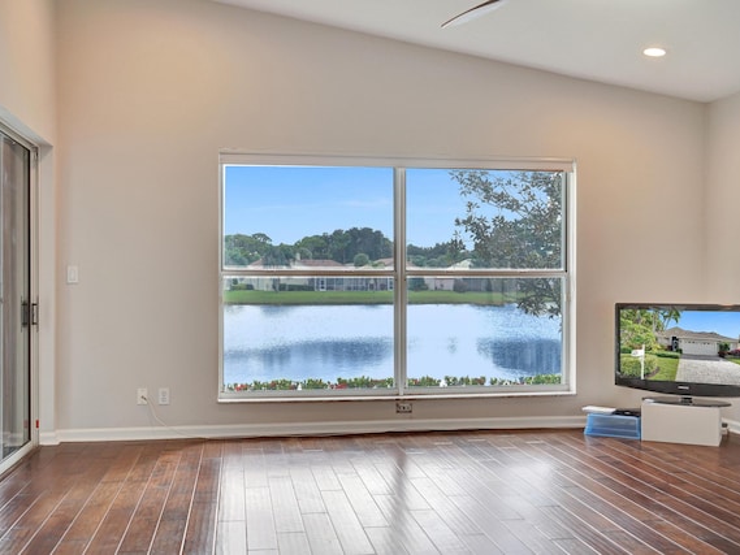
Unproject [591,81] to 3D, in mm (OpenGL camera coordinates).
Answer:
(1686, 1498, -6216)

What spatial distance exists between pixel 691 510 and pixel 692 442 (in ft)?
5.47

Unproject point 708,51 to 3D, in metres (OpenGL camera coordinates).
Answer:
(2.14, 1.43, -5.14)

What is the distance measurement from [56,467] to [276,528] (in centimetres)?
187

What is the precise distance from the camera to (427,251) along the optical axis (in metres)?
6.16

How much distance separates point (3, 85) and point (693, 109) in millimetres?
4892

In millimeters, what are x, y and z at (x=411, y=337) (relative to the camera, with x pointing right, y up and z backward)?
(311, -447, -6113)

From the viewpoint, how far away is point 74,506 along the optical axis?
409cm

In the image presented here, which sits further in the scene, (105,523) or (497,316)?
(497,316)

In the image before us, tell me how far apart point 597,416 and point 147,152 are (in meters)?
3.70

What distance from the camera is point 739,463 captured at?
497 cm

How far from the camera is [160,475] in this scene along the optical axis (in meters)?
4.73

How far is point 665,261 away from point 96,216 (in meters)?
4.23

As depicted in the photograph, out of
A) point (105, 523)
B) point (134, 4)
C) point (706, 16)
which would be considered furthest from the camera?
point (134, 4)

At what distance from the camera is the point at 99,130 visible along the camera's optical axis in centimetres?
568

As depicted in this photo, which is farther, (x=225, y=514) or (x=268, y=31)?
(x=268, y=31)

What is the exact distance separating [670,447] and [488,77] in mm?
2944

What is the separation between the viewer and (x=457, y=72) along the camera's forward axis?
19.9 ft

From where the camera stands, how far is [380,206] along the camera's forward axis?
6.11 metres

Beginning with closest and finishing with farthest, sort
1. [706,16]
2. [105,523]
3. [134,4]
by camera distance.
[105,523]
[706,16]
[134,4]

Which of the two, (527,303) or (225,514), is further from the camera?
(527,303)

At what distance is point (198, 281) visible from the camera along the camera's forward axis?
5.80 meters

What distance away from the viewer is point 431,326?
20.1 ft
